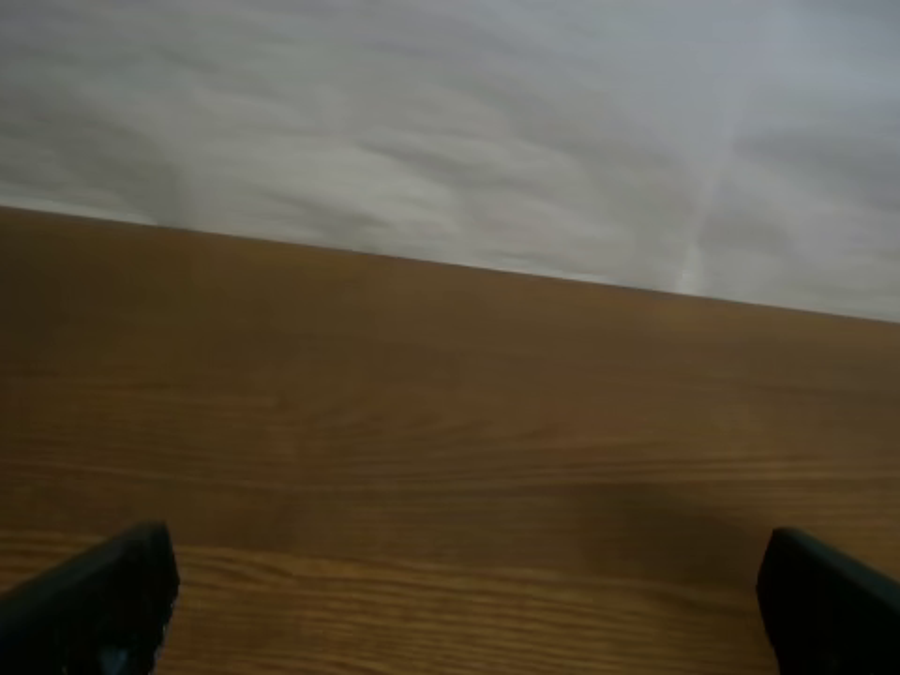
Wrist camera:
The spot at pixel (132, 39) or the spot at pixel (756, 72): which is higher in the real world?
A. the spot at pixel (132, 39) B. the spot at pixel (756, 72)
B
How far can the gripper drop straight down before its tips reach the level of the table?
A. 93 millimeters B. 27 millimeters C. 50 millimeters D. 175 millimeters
D
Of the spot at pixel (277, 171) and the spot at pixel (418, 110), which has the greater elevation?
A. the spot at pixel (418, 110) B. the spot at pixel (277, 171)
A
